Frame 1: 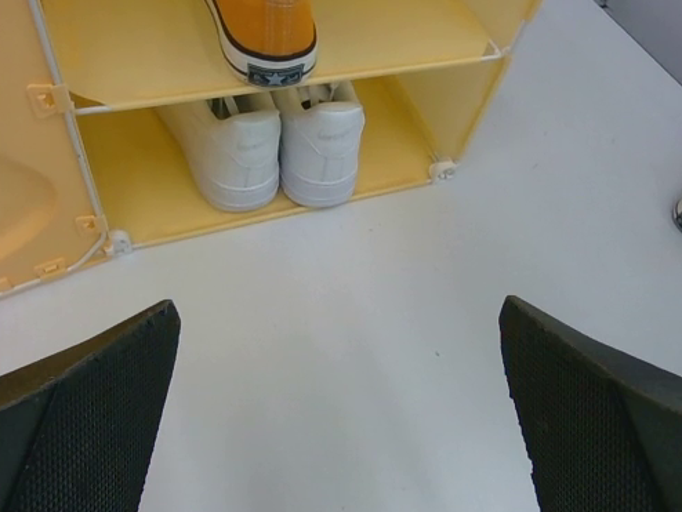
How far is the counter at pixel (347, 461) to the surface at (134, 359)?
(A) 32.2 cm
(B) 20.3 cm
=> A
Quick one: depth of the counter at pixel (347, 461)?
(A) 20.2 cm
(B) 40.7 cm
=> B
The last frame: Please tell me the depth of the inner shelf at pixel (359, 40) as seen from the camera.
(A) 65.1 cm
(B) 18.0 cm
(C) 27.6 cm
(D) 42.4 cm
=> D
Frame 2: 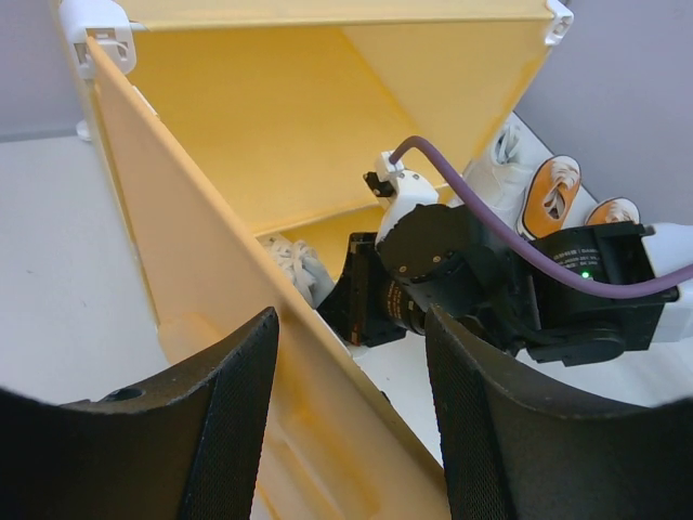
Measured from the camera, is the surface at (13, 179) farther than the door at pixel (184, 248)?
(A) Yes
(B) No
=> A
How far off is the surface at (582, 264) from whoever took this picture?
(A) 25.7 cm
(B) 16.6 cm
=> A
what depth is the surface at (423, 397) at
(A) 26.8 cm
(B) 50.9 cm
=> B
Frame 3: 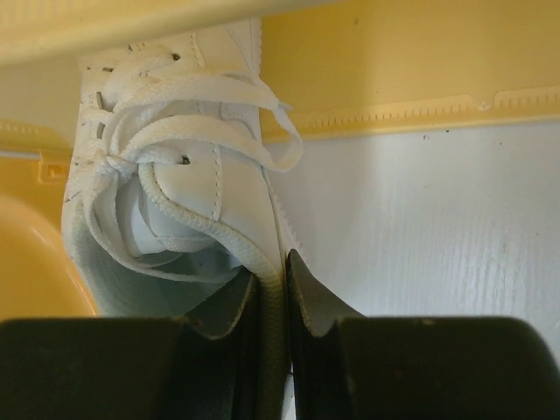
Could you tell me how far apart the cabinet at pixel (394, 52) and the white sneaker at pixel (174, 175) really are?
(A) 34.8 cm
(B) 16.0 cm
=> B
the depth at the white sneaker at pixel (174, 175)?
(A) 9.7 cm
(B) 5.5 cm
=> A
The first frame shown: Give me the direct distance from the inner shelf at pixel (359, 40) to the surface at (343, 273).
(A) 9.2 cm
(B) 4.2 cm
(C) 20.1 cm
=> C
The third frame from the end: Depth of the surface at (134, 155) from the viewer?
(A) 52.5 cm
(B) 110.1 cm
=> A
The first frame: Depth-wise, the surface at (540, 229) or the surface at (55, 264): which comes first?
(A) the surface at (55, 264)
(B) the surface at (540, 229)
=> A
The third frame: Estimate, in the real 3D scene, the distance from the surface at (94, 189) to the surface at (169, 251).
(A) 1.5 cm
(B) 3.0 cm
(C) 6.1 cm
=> B
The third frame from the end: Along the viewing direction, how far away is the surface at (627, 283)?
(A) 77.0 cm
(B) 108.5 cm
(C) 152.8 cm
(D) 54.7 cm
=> D
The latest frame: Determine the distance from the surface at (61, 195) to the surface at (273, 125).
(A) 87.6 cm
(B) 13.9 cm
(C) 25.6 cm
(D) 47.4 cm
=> B
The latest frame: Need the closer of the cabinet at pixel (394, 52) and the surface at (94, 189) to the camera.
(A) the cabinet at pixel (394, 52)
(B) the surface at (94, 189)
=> B
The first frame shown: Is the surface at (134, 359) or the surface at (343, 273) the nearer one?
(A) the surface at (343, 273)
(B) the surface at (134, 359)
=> B
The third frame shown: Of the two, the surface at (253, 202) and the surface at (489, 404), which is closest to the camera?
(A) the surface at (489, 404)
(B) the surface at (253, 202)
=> A
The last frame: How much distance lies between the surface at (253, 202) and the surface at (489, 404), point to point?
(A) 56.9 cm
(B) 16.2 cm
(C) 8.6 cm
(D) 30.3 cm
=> C
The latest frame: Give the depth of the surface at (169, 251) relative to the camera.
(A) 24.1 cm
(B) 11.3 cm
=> B
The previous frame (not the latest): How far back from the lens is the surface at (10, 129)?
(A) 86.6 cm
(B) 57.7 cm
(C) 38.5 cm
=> B
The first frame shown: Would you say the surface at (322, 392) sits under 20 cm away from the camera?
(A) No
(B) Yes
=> A
